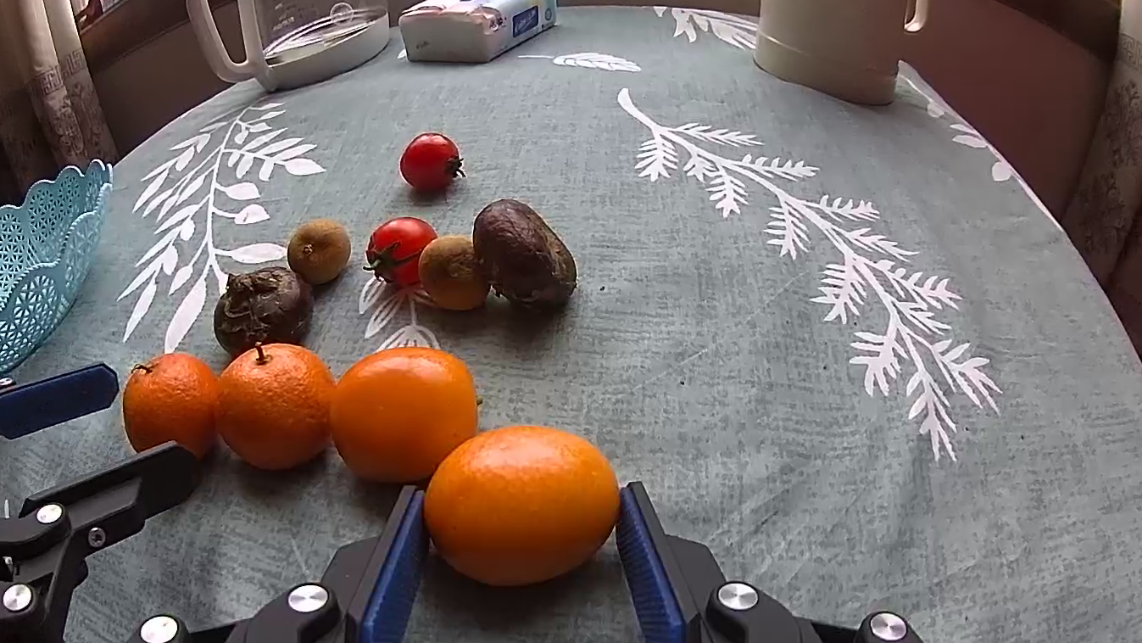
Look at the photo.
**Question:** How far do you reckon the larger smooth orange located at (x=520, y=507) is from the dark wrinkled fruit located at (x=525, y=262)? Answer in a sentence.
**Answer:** The Euclidean distance from the larger smooth orange located at (x=520, y=507) to the dark wrinkled fruit located at (x=525, y=262) measures 84mm.

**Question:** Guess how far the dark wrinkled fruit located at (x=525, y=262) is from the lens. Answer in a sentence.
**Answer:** The distance from the camera to the dark wrinkled fruit located at (x=525, y=262) is 161mm.

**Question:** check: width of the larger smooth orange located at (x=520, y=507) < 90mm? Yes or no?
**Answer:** Yes

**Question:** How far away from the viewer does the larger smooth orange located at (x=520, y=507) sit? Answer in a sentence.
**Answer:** The depth of the larger smooth orange located at (x=520, y=507) is 103mm.

